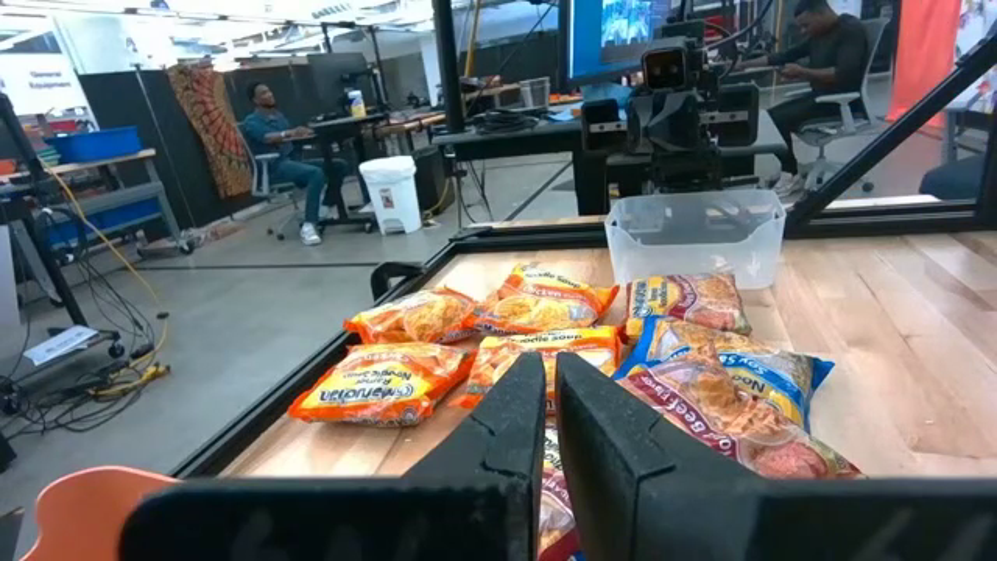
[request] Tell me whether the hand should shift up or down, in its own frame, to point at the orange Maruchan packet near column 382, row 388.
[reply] down
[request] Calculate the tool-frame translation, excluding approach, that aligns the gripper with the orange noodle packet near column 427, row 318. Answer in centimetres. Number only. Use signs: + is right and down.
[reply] [-9.1, 15.9]
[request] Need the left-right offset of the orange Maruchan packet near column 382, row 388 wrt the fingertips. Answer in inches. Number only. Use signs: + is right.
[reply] -4.4
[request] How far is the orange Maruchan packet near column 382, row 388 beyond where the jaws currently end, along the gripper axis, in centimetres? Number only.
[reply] 26.8
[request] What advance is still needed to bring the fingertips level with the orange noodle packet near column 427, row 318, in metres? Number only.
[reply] 0.392
